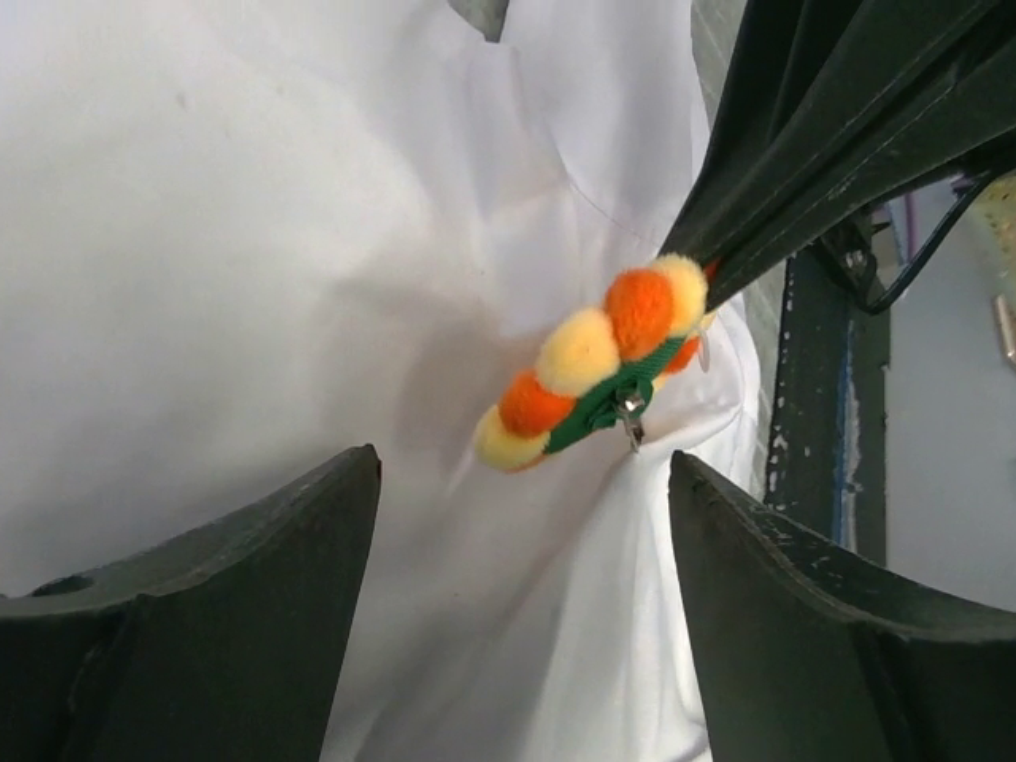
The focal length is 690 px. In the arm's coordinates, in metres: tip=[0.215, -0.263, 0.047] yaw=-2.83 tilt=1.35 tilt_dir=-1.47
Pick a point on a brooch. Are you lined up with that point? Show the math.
Brooch: pixel (600, 362)
Where the gripper would land if it went straight down: (520, 465)
Gap right in the picture ≈ -0.009 m (measured parallel to the ground, though from here the point appears right of the landing spot)
Gap up in the picture ≈ 0.012 m
Picture right, in the arm's axes = (cos(yaw), sin(yaw)) = (cos(-2.83), sin(-2.83)) = (-0.952, -0.307)
Picture up, in the arm's axes = (-sin(yaw), cos(yaw)) = (0.307, -0.952)
Move = gap right × picture right + gap up × picture up = -0.009 × (-0.952, -0.307) + 0.012 × (0.307, -0.952) = (0.012, -0.009) m
Target = tip + move = (0.215, -0.263) + (0.012, -0.009) = (0.227, -0.272) m
Distance to move = √(0.012² + (-0.009)²) = 0.015 m
Lined up (within 0.02 m)? 0.015 < 0.02, so yes
